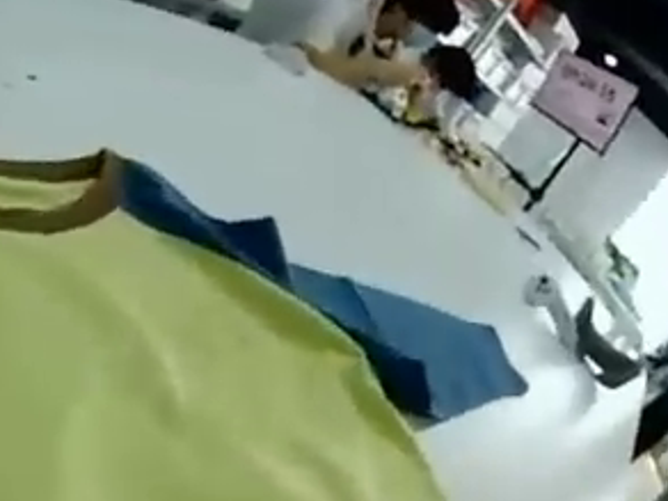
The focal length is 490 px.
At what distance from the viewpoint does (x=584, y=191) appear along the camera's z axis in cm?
459.9

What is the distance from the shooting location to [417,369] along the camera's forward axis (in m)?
0.287

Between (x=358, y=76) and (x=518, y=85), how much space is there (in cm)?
362.8

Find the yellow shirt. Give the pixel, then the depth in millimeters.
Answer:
(74,428), 148 millimeters

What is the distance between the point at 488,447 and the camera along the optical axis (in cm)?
33.4

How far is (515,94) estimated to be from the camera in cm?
440.1

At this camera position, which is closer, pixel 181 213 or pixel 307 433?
pixel 307 433

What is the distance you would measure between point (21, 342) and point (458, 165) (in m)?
1.426

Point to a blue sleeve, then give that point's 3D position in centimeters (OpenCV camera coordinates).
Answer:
[374, 300], at (3.2, 3.8, 38.1)

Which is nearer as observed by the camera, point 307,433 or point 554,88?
point 307,433

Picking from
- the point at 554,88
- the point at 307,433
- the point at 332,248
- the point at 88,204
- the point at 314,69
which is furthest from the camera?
the point at 554,88

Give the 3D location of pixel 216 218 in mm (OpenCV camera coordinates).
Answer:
(-80, -23, 330)

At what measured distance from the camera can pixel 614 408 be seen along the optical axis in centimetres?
72.8

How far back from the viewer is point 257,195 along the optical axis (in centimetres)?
40.2

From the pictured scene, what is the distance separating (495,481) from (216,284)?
0.236m

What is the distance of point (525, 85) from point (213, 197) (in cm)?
483.7

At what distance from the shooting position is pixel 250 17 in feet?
7.452

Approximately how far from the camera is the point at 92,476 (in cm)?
13.9

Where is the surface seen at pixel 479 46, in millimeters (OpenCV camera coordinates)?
(1222, -1629, 3515)
